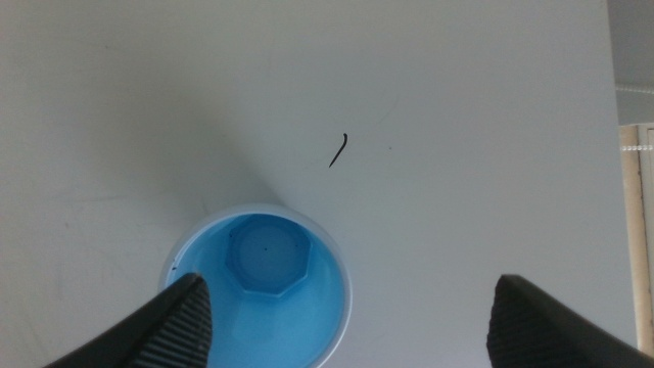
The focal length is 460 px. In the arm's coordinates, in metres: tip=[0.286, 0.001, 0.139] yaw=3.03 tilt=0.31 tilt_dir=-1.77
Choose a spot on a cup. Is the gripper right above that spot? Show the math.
Cup: at (268, 284)
Where the gripper would land: (332, 229)
Error right in the picture ≈ -0.034 m
Error up in the picture ≈ -0.029 m
Picture right, in the arm's axes = (cos(yaw), sin(yaw)) = (cos(3.03), sin(3.03)) = (-0.994, 0.111)
Picture up, in the arm's axes = (-sin(yaw), cos(yaw)) = (-0.111, -0.994)
Move = error right × picture right + error up × picture up = -0.034 × (-0.994, 0.111) + (-0.029) × (-0.111, -0.994) = (0.037, 0.025) m
New position = tip + move = (0.286, 0.001) + (0.037, 0.025) = (0.323, 0.026) m
Distance to move = √(0.037² + 0.025²) = 0.045 m
Lined up (within 0.02 m)? 0.045 ≥ 0.02, so no
